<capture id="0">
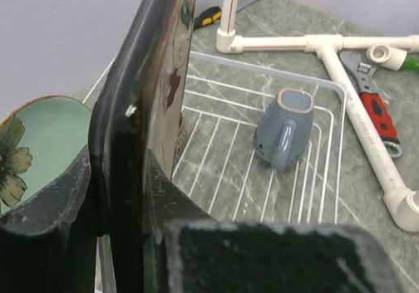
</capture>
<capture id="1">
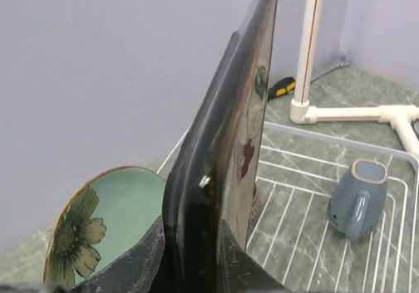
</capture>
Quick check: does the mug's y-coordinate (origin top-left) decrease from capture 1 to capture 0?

Yes.

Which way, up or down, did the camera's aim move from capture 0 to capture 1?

Up.

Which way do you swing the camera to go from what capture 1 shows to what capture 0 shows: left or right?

Right.

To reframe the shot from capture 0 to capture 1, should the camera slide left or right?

Left.

